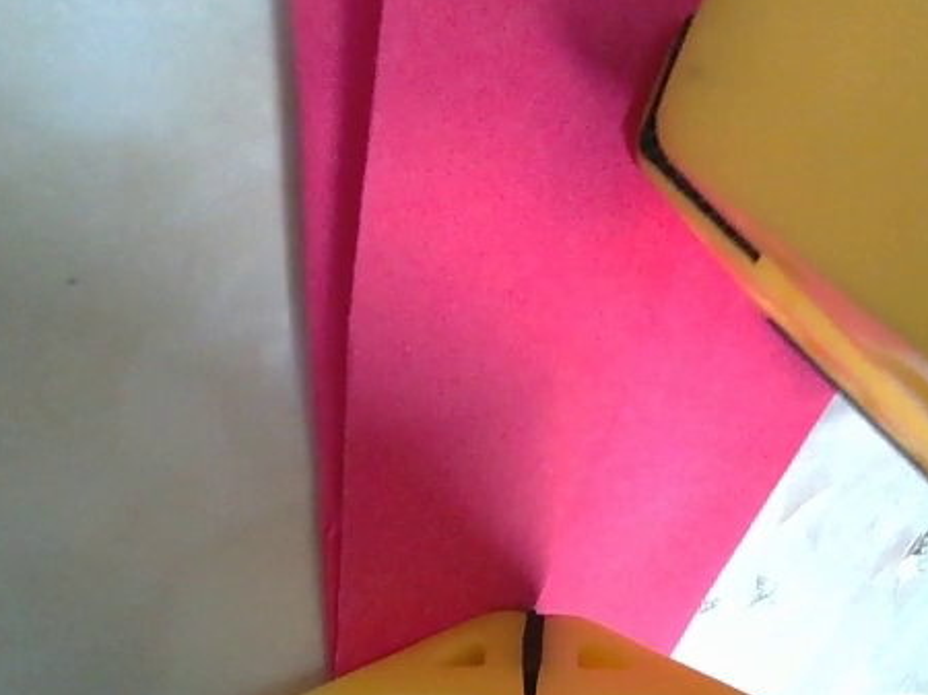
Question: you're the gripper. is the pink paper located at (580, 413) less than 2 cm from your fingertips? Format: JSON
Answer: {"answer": false}

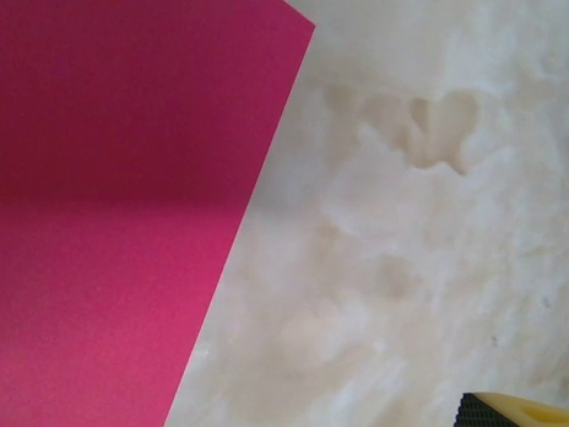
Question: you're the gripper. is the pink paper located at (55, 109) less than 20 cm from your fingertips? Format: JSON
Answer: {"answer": true}

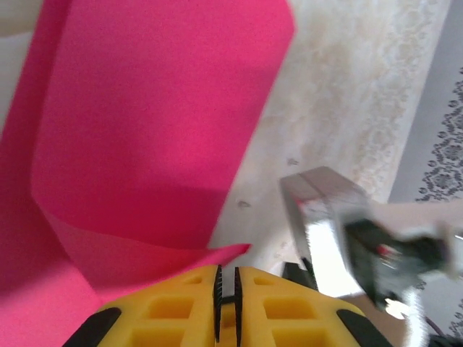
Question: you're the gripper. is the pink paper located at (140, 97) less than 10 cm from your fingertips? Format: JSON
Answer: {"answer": true}

